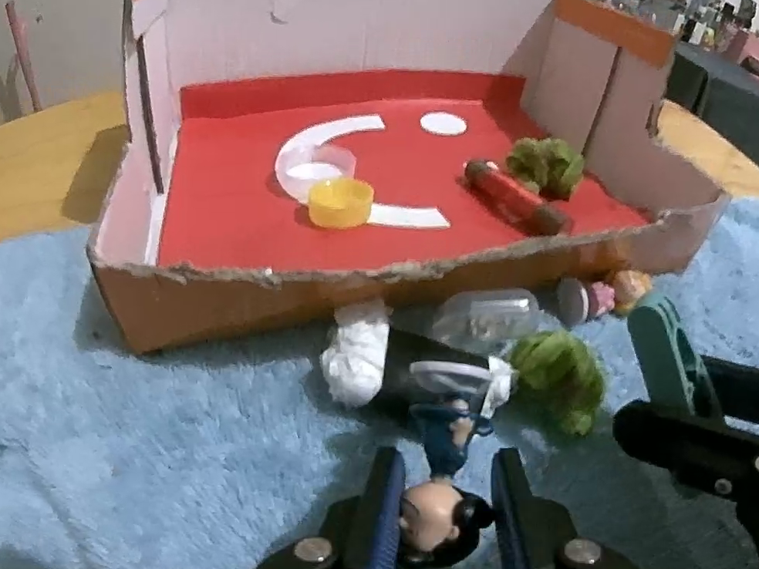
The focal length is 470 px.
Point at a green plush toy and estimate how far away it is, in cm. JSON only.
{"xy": [554, 362], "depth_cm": 15.3}
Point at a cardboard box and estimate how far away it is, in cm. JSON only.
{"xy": [190, 251], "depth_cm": 18.2}
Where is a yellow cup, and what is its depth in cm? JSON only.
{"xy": [340, 203], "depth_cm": 20.3}
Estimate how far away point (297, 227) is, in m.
0.203
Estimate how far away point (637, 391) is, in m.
0.183
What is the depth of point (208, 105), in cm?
25.7
